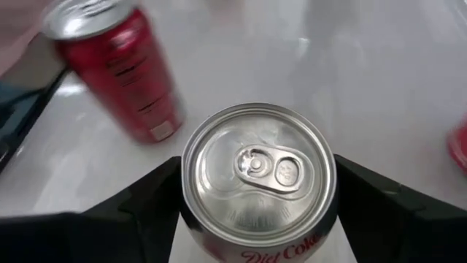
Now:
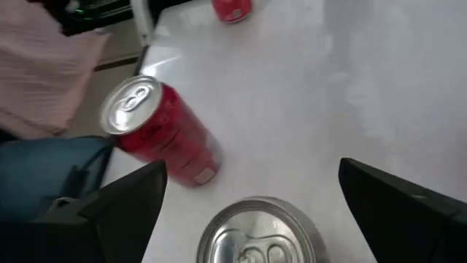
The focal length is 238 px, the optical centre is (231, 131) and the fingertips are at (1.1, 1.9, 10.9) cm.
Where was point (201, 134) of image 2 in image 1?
[167, 80]
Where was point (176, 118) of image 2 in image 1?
[142, 43]
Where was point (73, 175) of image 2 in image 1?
out of view
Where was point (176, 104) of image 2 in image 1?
[147, 26]
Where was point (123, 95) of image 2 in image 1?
[81, 0]
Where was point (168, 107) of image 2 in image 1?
[136, 26]
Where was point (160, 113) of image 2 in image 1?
[125, 27]
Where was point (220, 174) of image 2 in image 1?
[179, 135]
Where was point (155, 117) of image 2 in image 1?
[118, 30]
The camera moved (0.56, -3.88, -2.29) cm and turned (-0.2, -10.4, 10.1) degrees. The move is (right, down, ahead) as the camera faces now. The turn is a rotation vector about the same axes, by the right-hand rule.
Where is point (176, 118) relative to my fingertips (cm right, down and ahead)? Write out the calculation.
Same point in image 1: (142, 43)
Lens distortion: small
Corrected for the turn = (142, 43) rotated by (0.2, 10.4, -10.1) degrees = (175, 59)
Shift in y = 59 - 118 = -59 px
Pixels from centre = 59 - 131 = -72 px
Depth = (focal length * move down - pixels from centre * move ahead) / shift = (238 * (-3.88) - (-72) * (-2.29)) / (-59) = (-923.44 - 164.88) / (-59) = -1088.32 / (-59) = 18.4 cm
Right of the camera = (x - centre x) * depth / focal length = (176 - 231) * 18.4 / 238 = -4.3 cm
Down from the camera = (y - centre y) * depth / focal length = (118 - 131) * 18.4 / 238 = -1.0 cm
Offset = (right, down, depth) - fingertips = (-4.3, -1.0, 18.4) - (1.1, 1.9, 10.9) = (-5.4, -2.9, 7.5) cm
Would closing now pinch that exact spot? no
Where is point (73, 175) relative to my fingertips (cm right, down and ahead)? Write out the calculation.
Same point in image 1: out of view, so can't triangulate
Estimated depth: about 28.5 cm
Right of the camera: about -19.1 cm
Down from the camera: about 5.4 cm
Offset = (right, down, depth) - fingertips = (-19.1, 5.4, 28.5) - (1.1, 1.9, 10.9) = (-20.2, 3.5, 17.6) cm
Would closing now pinch that exact spot? no
